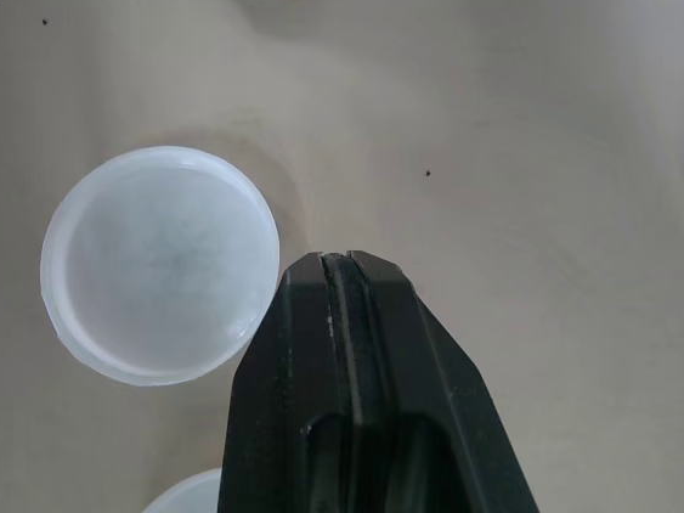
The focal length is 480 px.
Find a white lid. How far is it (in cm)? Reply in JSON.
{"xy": [162, 248], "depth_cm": 14.2}
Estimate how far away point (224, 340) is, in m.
0.14
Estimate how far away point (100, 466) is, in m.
0.13
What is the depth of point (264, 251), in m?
0.14
